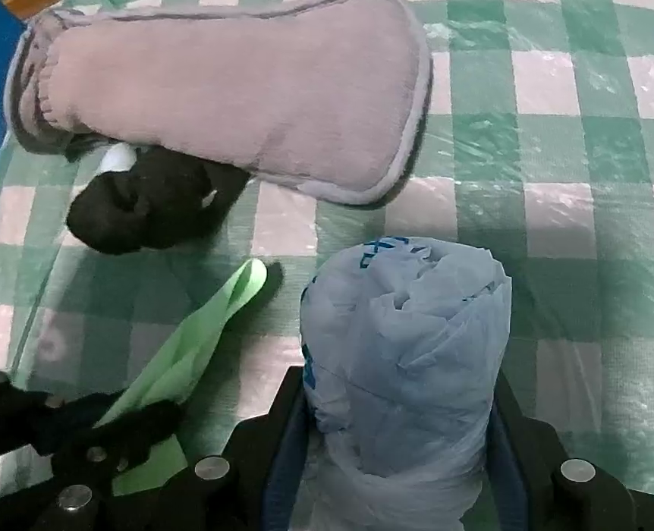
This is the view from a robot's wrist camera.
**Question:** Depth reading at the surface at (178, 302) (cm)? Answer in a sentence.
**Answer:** From the viewpoint of this photo, the surface at (178, 302) is 20.6 centimeters away.

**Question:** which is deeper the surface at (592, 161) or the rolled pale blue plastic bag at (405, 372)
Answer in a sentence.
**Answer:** Of the pair the surface at (592, 161) and the rolled pale blue plastic bag at (405, 372), the one farther out is the surface at (592, 161).

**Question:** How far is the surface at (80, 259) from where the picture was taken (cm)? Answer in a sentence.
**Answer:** The surface at (80, 259) lies at roughly 22.3 centimeters from the camera.

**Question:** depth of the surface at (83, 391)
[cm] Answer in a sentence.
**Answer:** The surface at (83, 391) is at a depth of 20.4 centimeters.

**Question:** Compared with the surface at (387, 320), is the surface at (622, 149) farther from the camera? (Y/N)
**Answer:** Y

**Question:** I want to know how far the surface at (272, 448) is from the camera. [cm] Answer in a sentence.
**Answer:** Relative to the camera, the surface at (272, 448) sits at a depth of 8.6 centimeters.

